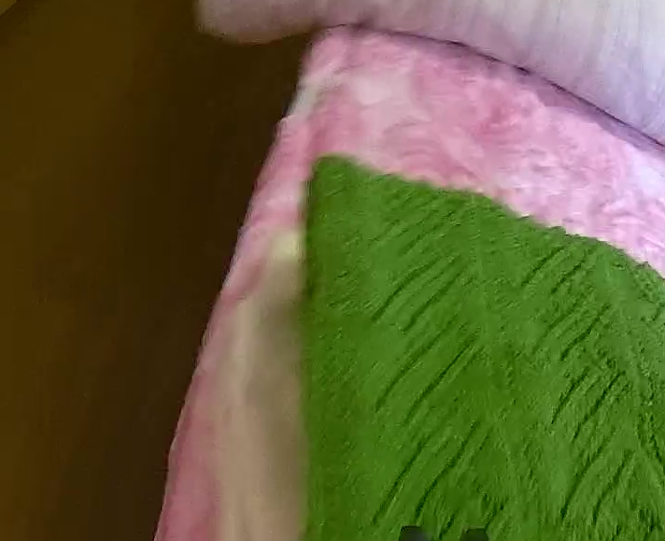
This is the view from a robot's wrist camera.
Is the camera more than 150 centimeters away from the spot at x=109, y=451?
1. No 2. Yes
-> 1
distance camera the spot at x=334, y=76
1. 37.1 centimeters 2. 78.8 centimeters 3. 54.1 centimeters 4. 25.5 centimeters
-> 3
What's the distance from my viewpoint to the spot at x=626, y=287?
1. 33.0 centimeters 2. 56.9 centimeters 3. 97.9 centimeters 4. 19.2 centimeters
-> 1
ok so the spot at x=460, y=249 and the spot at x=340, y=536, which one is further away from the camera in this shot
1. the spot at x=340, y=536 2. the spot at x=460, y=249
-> 2
